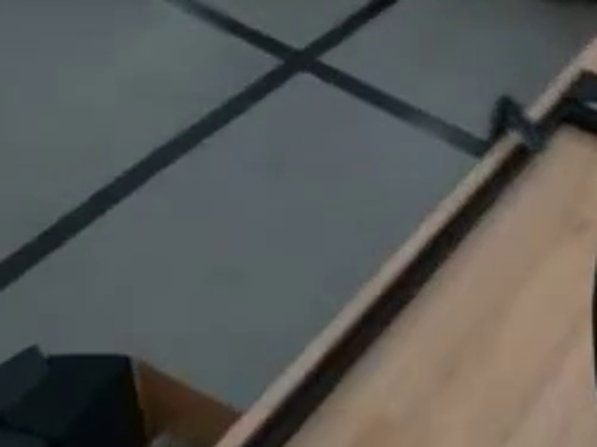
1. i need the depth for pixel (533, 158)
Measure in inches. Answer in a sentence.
The camera sees pixel (533, 158) at a depth of 32.0 in.
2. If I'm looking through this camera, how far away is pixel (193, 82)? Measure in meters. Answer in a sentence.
Along the camera's viewing axis, pixel (193, 82) is 2.338 m out.
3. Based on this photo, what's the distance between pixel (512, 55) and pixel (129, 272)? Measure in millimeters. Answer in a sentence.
The distance from pixel (512, 55) to pixel (129, 272) is 1376 mm.
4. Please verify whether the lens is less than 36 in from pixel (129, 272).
nope
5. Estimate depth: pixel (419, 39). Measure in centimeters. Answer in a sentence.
Relative to the camera, pixel (419, 39) sits at a depth of 247.6 cm.
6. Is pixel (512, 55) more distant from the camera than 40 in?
yep
